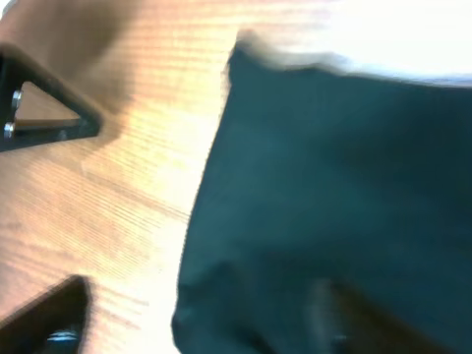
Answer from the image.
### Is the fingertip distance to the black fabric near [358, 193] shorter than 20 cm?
yes

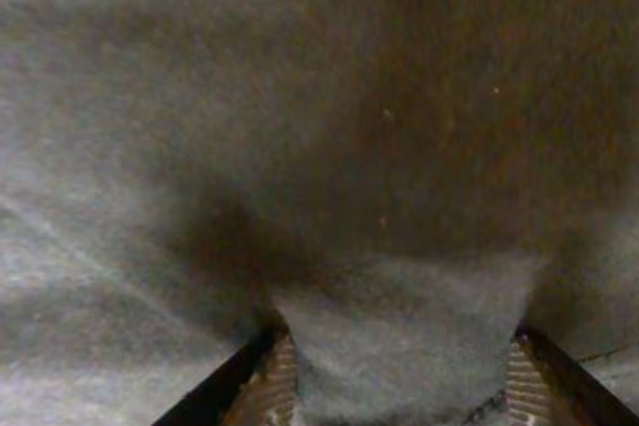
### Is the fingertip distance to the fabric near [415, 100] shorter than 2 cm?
no

